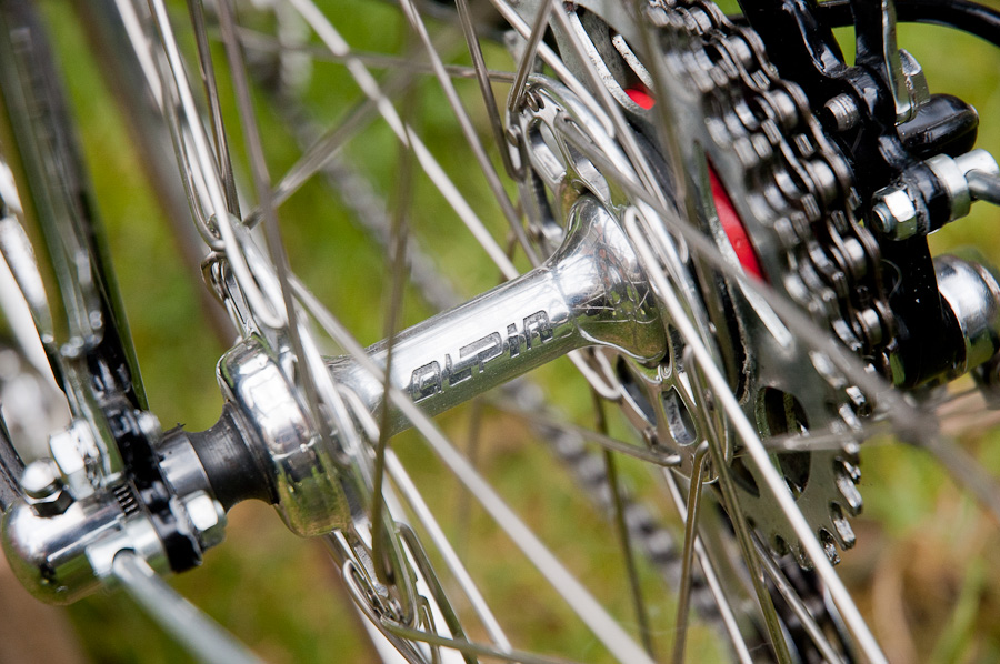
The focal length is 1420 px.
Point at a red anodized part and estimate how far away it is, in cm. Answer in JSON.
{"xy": [719, 199], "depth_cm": 23.0}
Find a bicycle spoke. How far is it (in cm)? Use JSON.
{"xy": [392, 324], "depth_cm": 21.4}
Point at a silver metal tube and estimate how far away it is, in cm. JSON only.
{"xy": [522, 323], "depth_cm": 24.3}
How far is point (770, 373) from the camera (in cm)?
22.9
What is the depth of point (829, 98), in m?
0.232
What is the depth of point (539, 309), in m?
0.244
